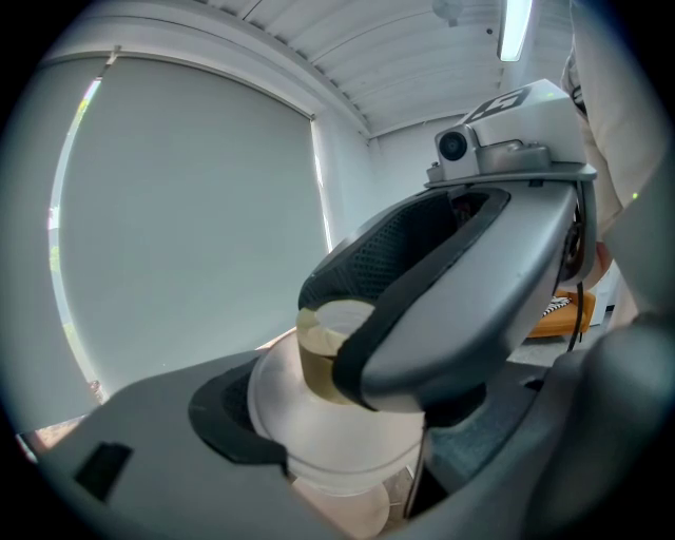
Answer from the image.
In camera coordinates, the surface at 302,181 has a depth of 122 cm.
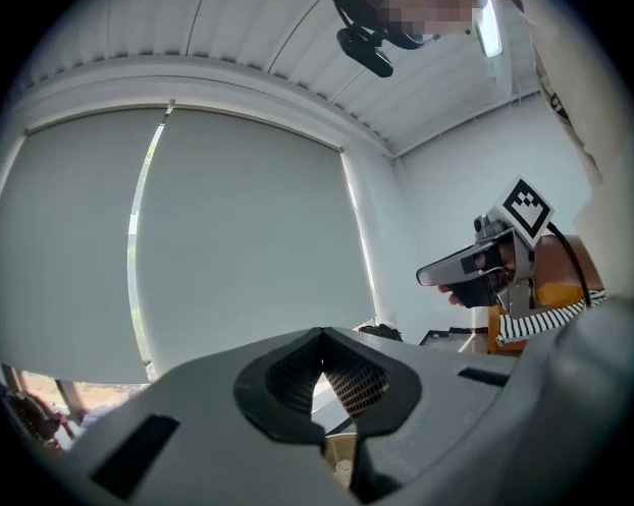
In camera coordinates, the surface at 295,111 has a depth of 107 cm.
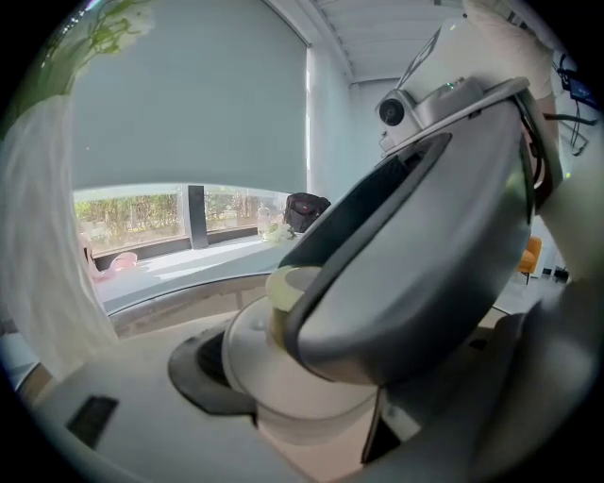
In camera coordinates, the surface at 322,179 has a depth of 123 cm.
